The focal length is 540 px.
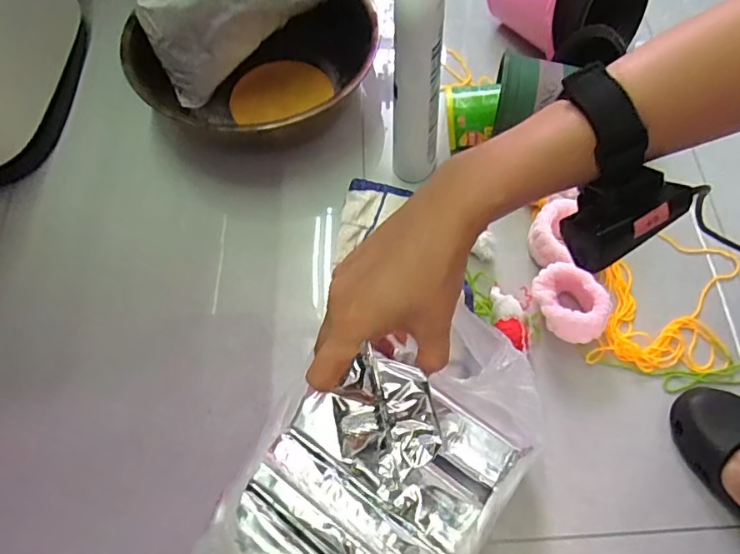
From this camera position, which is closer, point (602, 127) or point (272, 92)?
point (602, 127)

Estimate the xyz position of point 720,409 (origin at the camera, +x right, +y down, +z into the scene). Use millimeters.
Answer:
(315, 119, 461)

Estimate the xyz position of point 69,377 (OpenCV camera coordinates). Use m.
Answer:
(-0.282, 0.096, 0.532)

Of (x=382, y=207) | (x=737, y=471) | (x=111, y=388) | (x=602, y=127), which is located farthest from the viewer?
(x=382, y=207)

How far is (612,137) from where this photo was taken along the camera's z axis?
26.8cm

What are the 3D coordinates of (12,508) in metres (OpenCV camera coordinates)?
(-0.307, 0.200, 0.488)

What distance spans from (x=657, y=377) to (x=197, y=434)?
1.460 ft

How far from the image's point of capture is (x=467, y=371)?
48.9 centimetres

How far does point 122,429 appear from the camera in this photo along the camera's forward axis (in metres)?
0.515

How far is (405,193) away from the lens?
2.006 feet

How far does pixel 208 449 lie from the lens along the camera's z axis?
0.506 metres

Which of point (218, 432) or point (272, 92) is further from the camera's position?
point (272, 92)

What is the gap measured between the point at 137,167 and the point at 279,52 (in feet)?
0.774

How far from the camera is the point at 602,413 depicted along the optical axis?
50.2cm

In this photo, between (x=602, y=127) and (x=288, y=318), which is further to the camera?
(x=288, y=318)

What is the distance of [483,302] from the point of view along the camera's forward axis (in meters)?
0.544

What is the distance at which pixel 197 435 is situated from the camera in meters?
0.513

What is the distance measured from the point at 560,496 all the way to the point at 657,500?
87 millimetres

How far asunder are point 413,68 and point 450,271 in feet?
0.904

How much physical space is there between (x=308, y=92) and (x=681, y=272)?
49.2 centimetres

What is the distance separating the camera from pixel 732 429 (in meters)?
0.448

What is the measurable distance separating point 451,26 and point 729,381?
66.4 centimetres

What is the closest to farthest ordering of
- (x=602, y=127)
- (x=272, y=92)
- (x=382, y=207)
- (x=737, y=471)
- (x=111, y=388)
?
(x=602, y=127), (x=737, y=471), (x=111, y=388), (x=382, y=207), (x=272, y=92)
